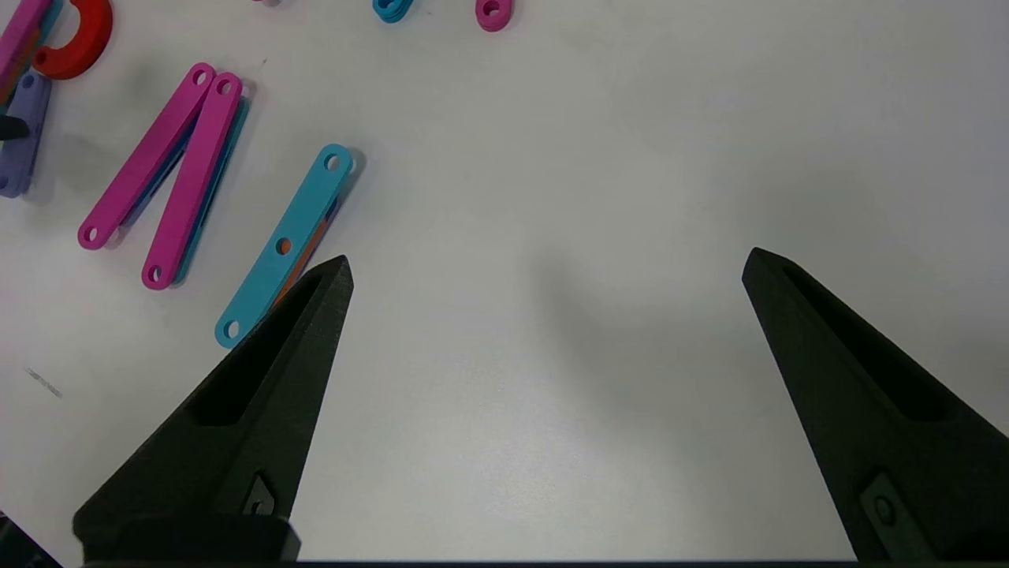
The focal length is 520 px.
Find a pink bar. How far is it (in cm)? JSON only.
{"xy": [211, 128], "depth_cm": 28.6}
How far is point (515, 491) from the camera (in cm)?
22.4
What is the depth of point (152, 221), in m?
0.303
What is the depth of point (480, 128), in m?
0.259
